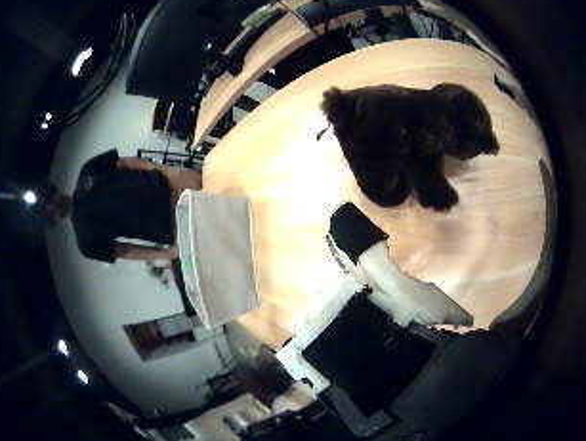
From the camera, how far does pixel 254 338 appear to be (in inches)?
76.09

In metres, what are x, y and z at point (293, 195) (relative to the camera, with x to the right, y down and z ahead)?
(0.000, -0.050, 0.286)

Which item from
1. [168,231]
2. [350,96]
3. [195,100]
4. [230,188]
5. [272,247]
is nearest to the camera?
[350,96]

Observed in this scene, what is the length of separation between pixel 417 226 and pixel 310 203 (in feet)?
0.577

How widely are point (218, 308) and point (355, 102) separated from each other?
0.428 metres

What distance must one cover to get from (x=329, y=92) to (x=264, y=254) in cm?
34.4

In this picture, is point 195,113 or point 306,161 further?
point 195,113

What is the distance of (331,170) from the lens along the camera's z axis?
0.755 feet

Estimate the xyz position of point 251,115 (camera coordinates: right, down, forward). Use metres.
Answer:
(-0.128, -0.320, 0.366)

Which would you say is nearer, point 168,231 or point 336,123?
point 336,123

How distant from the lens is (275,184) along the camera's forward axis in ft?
1.030

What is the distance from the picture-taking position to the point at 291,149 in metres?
0.280

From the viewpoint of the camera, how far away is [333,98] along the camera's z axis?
0.283 ft

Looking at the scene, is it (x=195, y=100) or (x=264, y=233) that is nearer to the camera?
(x=264, y=233)

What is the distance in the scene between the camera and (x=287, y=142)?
0.936 ft

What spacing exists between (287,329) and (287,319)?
37 millimetres

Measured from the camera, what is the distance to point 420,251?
15.2 cm

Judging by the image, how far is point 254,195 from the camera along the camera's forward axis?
36.5cm

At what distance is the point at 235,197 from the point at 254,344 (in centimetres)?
277.2

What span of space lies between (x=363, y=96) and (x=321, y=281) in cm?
27.5

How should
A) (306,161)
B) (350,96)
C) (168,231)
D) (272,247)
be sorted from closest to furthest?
(350,96) → (306,161) → (272,247) → (168,231)

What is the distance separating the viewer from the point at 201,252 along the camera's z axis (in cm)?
27.2

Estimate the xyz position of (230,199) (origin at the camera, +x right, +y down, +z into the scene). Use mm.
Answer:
(-153, -50, 331)
